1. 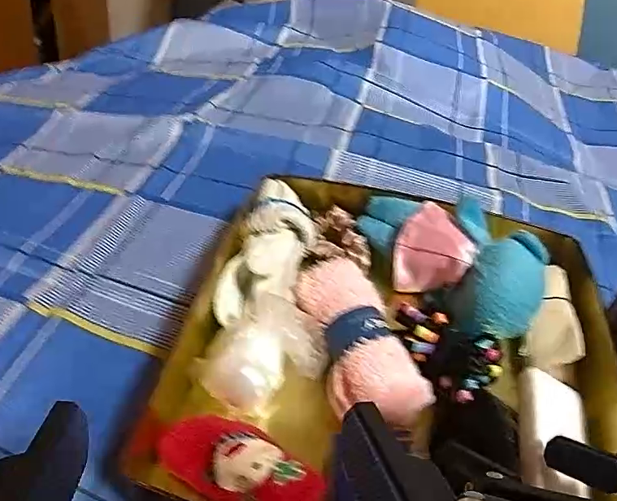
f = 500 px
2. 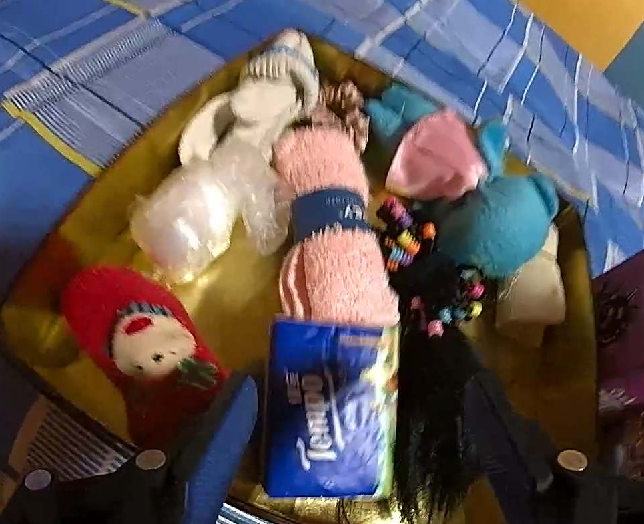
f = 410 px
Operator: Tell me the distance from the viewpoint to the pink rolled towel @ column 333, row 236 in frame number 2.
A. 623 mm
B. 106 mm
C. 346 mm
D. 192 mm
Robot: D.
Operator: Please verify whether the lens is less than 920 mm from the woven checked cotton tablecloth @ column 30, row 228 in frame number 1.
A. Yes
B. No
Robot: A.
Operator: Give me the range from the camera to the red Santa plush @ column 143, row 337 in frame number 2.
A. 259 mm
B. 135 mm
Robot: B.
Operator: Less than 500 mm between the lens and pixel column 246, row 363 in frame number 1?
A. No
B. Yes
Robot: B.
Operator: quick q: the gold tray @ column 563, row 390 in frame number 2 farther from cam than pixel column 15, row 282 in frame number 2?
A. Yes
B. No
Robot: A.
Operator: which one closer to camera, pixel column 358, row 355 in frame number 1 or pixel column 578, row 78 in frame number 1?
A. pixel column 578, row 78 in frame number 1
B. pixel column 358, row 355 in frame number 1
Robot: B.
